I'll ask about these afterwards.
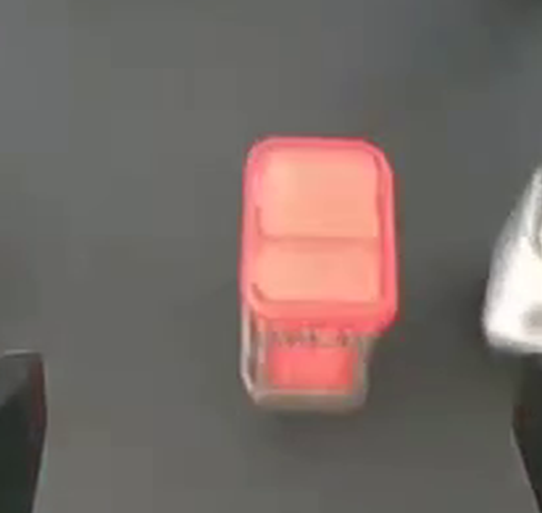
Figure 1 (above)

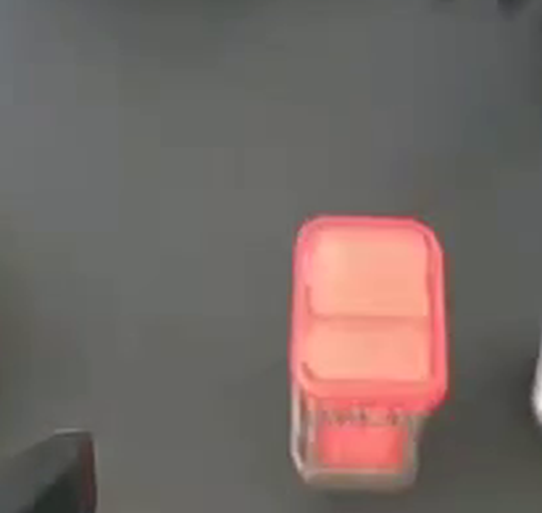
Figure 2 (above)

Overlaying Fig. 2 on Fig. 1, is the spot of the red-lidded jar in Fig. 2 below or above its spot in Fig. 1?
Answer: below
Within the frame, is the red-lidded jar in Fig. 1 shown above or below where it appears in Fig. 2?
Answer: above
